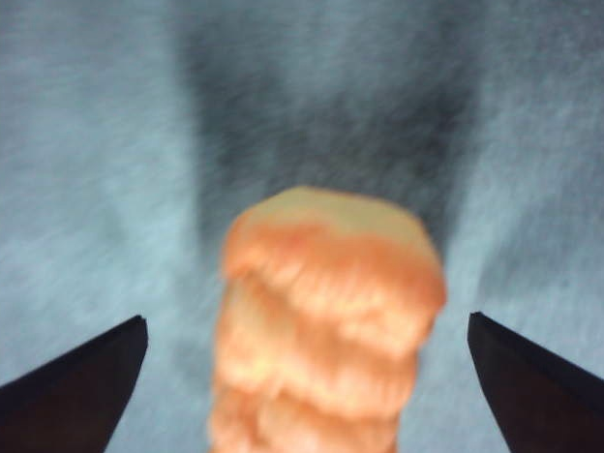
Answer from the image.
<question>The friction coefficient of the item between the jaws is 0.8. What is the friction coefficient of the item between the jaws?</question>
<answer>Its friction coefficient is 0.8.</answer>
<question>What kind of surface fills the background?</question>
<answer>The background is a mottled blue-grey surface that looks like fabric.</answer>
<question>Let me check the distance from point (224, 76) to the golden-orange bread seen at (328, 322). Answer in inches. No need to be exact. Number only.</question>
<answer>3</answer>
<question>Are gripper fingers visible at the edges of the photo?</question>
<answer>Yes, they are.</answer>
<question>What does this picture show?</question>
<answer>A blurry close-up shows a lumpy, golden-orange object that looks like bread on a blue-grey surface, with dark gripper fingers at the lower corners.</answer>
